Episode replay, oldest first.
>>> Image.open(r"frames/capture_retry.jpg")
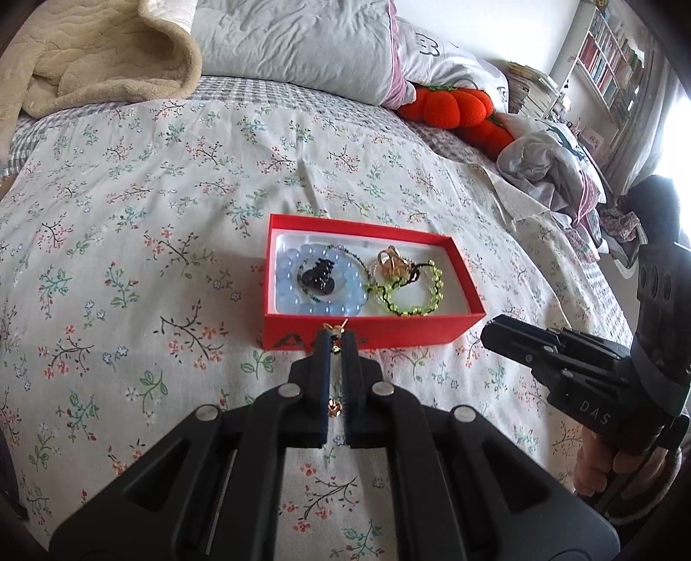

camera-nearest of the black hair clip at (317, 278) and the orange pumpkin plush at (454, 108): The black hair clip
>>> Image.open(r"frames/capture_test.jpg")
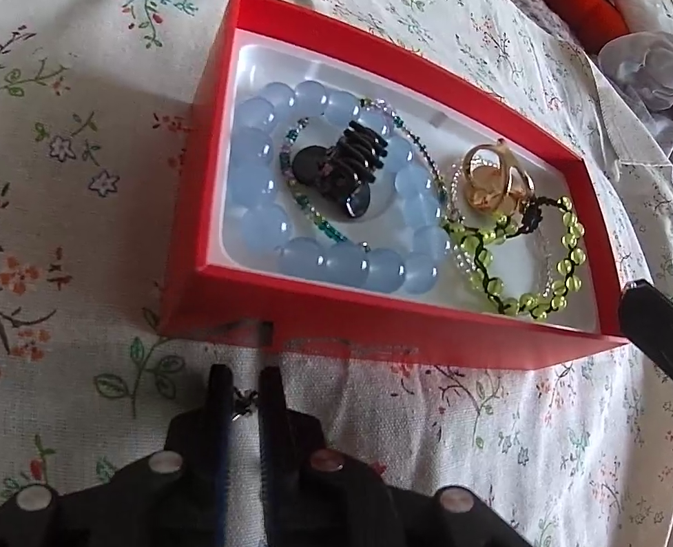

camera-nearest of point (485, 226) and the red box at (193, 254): The red box at (193, 254)
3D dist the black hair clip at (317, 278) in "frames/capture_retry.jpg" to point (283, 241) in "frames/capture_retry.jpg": 0.05 m
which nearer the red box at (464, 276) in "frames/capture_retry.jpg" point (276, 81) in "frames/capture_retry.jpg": The red box at (464, 276) in "frames/capture_retry.jpg"
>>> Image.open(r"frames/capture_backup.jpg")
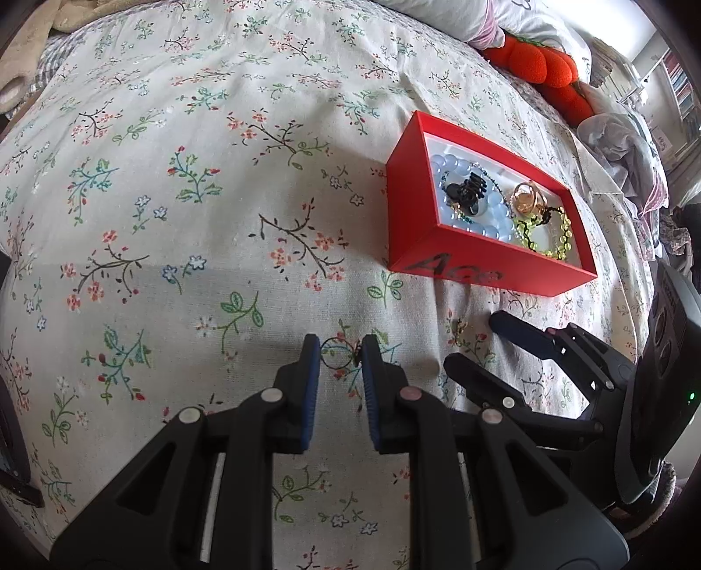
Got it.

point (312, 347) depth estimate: 0.11 m
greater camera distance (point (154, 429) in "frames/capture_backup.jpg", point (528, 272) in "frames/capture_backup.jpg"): Point (528, 272) in "frames/capture_backup.jpg"
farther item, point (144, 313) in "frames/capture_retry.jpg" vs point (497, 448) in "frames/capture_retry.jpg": Point (144, 313) in "frames/capture_retry.jpg"
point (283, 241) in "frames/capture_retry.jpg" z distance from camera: 0.21 m
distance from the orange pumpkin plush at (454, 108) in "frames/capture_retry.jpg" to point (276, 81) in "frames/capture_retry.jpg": 0.53 m
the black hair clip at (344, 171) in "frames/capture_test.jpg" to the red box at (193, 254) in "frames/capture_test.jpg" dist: 0.05 m
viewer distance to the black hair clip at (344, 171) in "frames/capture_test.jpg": 0.11 m
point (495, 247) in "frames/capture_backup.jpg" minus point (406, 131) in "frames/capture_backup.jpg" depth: -0.03 m
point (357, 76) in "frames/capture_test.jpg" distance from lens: 0.13 m
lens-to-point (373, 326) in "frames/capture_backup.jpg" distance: 0.14 m
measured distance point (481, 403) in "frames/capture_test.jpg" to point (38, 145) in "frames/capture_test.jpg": 0.19 m
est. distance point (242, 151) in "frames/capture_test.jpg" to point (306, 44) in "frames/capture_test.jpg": 0.05 m
